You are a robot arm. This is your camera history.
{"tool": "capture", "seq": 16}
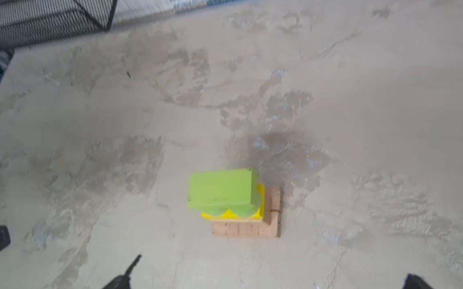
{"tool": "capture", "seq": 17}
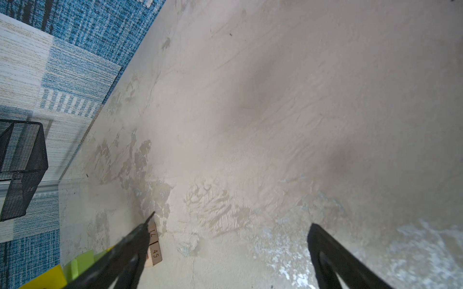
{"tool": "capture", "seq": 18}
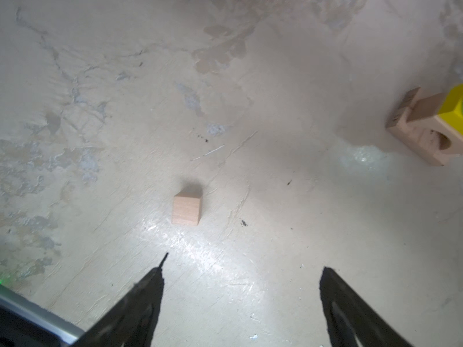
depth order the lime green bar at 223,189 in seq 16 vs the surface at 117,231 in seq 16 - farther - The surface at 117,231 in seq 16.
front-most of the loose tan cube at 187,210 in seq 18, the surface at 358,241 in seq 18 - The loose tan cube at 187,210 in seq 18.
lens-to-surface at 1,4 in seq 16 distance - 55.9 centimeters.
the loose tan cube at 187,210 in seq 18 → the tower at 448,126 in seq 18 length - 26.0 centimeters.
